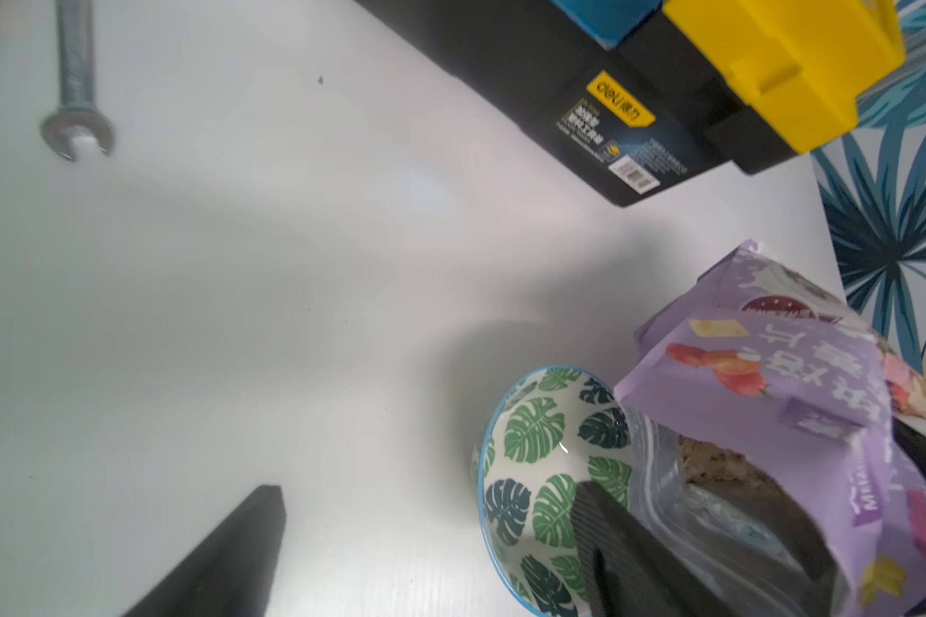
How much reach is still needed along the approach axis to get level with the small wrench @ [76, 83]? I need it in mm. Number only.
151
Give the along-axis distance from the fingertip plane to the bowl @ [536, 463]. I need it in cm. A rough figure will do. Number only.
11
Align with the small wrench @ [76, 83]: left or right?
left
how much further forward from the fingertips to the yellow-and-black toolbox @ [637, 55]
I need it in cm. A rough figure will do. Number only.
20
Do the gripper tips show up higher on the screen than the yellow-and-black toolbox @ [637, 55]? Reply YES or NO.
NO
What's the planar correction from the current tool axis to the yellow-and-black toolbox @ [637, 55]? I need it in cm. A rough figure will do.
right: 13, up: 11
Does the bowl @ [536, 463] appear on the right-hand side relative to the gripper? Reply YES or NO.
YES
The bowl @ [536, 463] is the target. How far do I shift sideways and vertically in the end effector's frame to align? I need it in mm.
right: 74, down: 118
